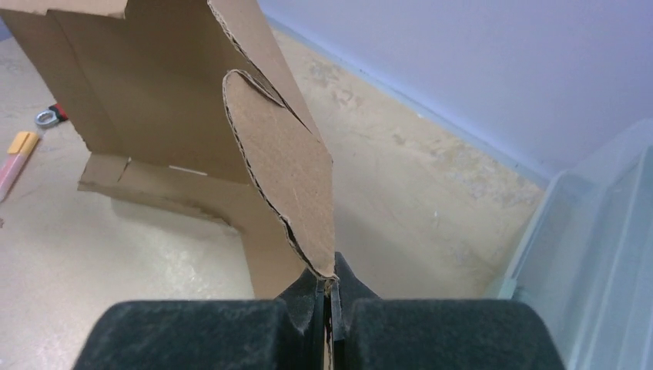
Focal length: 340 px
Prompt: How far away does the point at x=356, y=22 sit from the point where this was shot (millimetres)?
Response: ~579 mm

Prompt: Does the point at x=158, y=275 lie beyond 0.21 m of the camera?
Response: Yes

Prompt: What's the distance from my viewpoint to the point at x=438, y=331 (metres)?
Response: ~0.033 m

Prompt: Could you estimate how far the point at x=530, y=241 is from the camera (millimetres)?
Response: ~306 mm

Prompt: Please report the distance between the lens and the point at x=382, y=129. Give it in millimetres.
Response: ~536 mm

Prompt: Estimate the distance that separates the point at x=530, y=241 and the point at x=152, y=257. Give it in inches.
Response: ~16.5 in

